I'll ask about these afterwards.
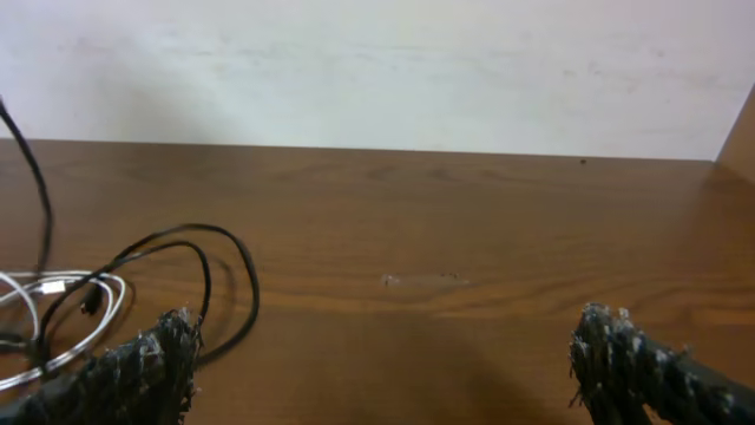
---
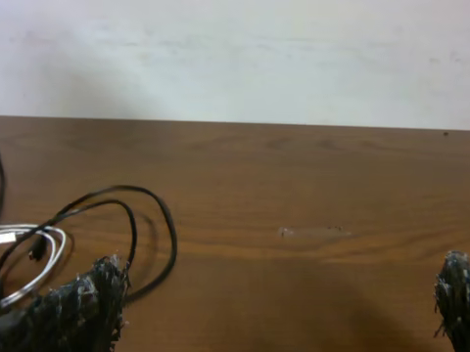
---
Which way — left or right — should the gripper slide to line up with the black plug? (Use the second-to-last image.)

left

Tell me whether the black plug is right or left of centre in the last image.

left

